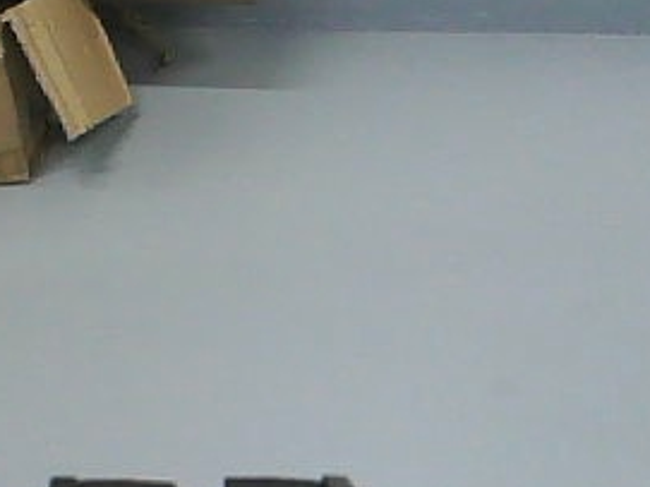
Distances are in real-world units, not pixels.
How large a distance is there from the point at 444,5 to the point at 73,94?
78.2cm

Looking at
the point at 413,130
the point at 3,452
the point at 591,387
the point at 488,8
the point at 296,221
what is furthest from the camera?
the point at 488,8

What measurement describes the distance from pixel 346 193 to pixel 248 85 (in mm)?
367

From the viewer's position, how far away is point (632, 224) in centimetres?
174.9

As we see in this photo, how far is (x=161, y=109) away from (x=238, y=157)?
0.198 m

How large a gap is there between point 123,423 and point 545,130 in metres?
0.909

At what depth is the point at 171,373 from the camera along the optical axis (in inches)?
57.22

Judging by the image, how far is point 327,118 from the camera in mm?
1965

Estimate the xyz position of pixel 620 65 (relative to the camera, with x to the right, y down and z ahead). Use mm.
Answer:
(507, -309, 2131)

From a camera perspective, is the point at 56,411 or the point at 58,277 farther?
the point at 58,277

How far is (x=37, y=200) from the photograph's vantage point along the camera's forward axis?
1.750 m

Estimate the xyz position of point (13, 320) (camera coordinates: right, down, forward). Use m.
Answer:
(-0.409, 0.101, 1.520)

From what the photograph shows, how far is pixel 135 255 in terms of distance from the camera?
5.394ft

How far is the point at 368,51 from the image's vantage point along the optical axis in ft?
7.090

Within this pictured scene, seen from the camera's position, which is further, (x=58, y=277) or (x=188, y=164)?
(x=188, y=164)

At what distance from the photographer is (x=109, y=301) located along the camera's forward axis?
1.559 metres

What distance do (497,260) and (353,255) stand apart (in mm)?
196

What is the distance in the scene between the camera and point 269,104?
1997 millimetres

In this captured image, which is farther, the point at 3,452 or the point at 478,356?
the point at 478,356

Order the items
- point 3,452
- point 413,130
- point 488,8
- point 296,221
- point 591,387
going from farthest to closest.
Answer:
point 488,8 → point 413,130 → point 296,221 → point 591,387 → point 3,452

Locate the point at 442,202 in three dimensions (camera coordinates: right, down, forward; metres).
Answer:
(0.172, -0.061, 1.778)

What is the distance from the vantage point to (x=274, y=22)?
2225 millimetres

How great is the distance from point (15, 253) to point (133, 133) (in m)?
0.355
